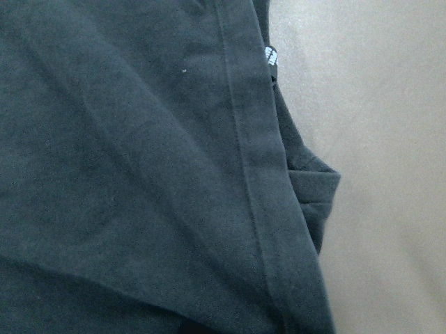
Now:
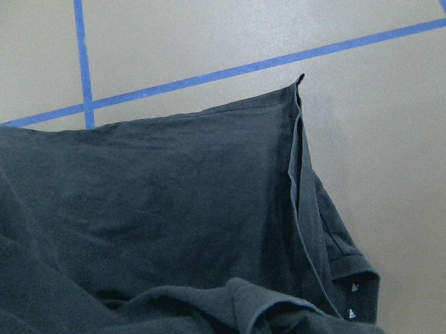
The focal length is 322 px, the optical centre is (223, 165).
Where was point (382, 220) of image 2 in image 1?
out of view
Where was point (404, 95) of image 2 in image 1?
out of view
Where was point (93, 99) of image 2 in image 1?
out of view
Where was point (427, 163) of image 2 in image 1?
out of view
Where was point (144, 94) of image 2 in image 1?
out of view
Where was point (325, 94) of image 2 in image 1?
out of view
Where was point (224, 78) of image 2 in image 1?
out of view
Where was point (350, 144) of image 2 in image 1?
out of view
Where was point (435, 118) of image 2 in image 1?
out of view
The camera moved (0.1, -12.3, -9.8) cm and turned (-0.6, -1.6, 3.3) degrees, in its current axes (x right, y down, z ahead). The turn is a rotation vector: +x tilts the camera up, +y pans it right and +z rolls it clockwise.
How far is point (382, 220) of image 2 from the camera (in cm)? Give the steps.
In image 1: out of view, so can't triangulate
Depth by eye: about 28.5 cm
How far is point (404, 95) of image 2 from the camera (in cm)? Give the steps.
In image 1: out of view, so can't triangulate
Depth by eye: about 31.6 cm
